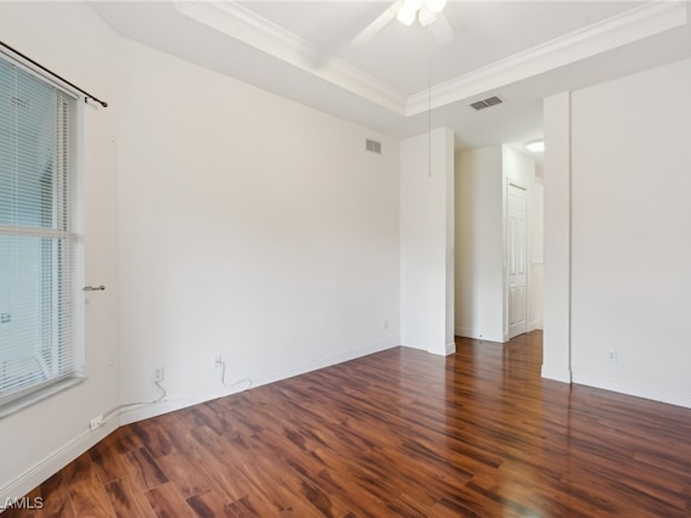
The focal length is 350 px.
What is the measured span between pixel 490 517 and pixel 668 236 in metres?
2.89

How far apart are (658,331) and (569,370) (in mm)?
835

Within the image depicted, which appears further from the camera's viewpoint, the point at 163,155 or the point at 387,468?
the point at 163,155

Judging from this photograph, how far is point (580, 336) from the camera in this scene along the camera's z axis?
3.52m

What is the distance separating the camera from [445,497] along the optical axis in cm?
185

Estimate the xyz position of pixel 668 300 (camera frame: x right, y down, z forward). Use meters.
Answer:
(2.83, 0.37, 3.04)

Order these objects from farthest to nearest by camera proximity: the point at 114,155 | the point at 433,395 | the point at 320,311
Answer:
the point at 320,311 > the point at 433,395 > the point at 114,155

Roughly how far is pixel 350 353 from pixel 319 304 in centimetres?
82

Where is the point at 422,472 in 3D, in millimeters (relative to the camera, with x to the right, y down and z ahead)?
(458, 1263, 2071)

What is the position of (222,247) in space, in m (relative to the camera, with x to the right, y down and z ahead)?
(-1.14, -0.11, 3.24)

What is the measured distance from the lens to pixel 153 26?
2.56 metres

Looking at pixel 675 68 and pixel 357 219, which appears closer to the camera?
pixel 675 68

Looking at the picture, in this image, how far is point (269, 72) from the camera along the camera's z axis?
319 centimetres

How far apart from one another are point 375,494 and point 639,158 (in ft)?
11.7

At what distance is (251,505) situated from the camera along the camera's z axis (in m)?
1.82

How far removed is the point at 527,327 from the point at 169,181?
18.8 feet

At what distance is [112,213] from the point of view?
2599 mm

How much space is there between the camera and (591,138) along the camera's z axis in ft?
11.2

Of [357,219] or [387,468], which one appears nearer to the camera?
[387,468]

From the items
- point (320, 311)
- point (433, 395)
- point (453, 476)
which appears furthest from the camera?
point (320, 311)

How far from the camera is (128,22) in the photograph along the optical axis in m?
2.52

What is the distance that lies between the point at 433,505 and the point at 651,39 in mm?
3614

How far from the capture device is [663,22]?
256 cm
